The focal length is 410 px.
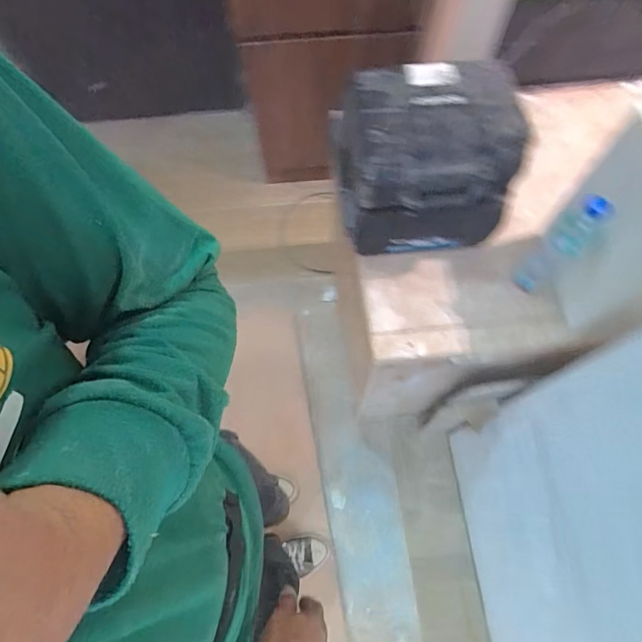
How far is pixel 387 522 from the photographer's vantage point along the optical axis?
1.335 m

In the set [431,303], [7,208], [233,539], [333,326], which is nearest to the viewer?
[7,208]

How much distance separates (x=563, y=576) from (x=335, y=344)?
94.5cm

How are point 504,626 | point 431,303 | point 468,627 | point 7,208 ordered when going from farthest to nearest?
point 468,627 → point 504,626 → point 431,303 → point 7,208

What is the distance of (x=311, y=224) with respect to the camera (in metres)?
1.829

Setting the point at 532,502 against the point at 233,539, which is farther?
the point at 532,502

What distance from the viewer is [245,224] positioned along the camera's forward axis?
1.869 metres

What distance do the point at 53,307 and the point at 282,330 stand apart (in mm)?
1374

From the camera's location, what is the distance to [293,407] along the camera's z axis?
4.828 ft

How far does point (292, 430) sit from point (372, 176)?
1.022m

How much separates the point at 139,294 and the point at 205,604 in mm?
235

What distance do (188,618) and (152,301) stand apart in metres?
0.218

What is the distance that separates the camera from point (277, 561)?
33.64 inches

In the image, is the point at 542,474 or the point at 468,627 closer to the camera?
the point at 542,474

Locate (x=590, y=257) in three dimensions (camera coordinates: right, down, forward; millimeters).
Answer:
(478, -113, 732)

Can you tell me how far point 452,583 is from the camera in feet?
4.165

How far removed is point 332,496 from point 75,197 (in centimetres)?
135.5

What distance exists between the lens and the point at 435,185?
2.197ft

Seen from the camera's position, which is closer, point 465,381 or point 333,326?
point 465,381

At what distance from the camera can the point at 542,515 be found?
0.917m

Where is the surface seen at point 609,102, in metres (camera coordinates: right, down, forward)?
(0.730, -0.552, 1.041)

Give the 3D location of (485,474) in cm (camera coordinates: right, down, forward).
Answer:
(43.9, 41.0, 110.0)

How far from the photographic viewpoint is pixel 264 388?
4.883ft
